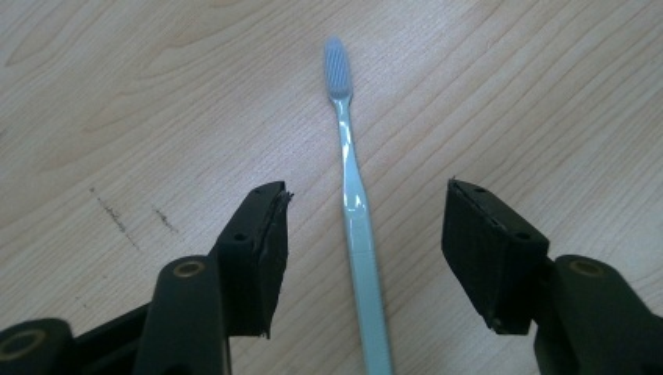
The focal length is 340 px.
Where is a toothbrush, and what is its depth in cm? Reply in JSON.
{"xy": [336, 64], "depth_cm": 16.1}
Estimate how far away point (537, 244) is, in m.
0.07
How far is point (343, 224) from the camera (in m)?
0.17
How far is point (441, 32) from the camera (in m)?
0.17
